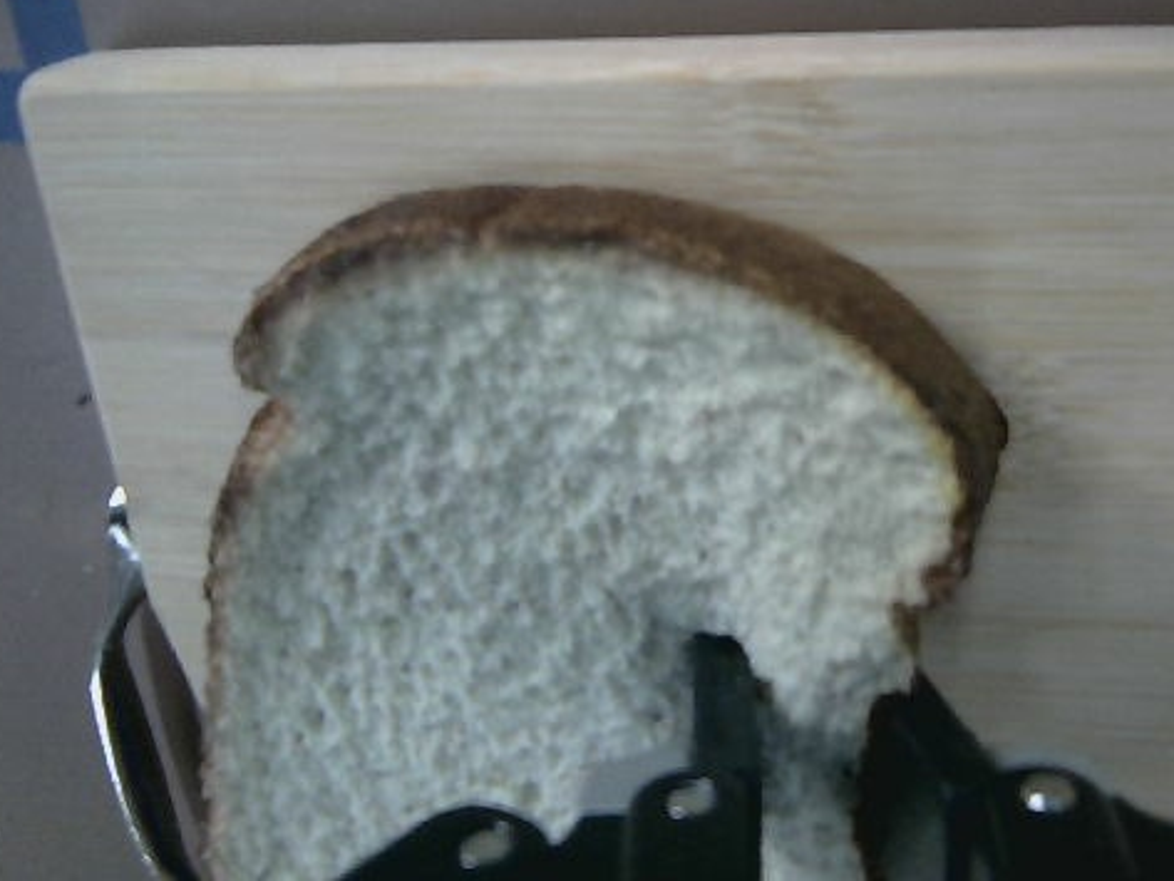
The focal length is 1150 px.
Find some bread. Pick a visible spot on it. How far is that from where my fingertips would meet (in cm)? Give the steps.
Where the fingertips would meet: pixel (807, 701), depth ~ 16.0 cm
Bread: pixel (577, 428), depth ~ 12.9 cm
Forward = object depth - fingertip depth = 12.9 - 16.0 = -3.1 cm
Right of the fingertips ~ -2.8 cm
Down from the fingertips ~ -4.2 cm
Total distance = sqrt(forward**2 + right**2 + down**2) = sqrt((-3.1)**2 + (-2.8)**2 + (-4.2)**2) = 5.9 cm
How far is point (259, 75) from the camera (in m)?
0.14
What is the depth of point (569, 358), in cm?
12.6
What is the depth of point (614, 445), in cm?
12.8
